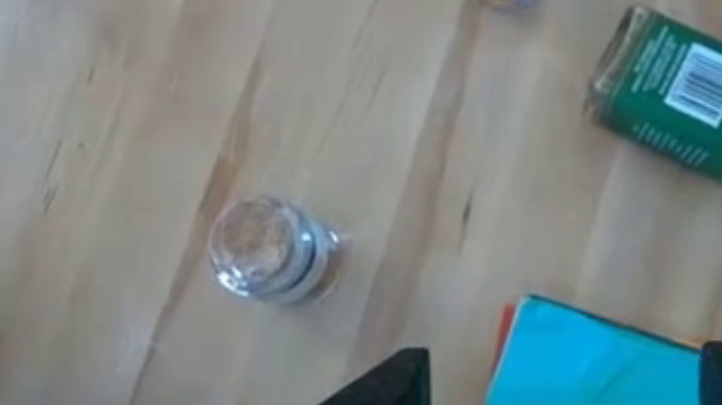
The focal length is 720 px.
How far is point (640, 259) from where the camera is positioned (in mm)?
305

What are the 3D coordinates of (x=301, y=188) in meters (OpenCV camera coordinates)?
(-0.025, -0.006, 0.344)

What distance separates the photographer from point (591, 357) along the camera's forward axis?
286mm

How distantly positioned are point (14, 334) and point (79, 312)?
3.1cm

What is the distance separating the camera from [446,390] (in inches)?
12.26

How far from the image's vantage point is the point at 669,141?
0.286 m

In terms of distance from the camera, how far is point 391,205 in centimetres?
33.4

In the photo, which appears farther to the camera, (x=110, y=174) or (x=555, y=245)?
(x=110, y=174)

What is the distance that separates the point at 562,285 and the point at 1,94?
28.3 cm

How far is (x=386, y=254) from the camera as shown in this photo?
0.330 m

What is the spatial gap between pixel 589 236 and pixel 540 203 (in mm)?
27

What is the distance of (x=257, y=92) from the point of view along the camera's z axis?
1.177ft

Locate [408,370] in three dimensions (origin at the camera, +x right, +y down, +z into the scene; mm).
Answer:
(6, 22, 93)

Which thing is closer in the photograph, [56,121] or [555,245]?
[555,245]

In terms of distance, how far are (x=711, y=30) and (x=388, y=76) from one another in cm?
15.3

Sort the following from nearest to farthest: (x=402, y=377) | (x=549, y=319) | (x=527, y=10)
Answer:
(x=402, y=377), (x=549, y=319), (x=527, y=10)

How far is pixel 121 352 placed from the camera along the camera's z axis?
34.5 cm

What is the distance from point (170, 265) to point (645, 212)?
8.57 inches

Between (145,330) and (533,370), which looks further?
(145,330)

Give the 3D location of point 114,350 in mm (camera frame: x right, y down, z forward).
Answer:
(-109, 68, 346)

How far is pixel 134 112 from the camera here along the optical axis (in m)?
0.369

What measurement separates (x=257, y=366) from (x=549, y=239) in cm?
14.2

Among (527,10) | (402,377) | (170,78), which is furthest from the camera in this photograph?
(170,78)
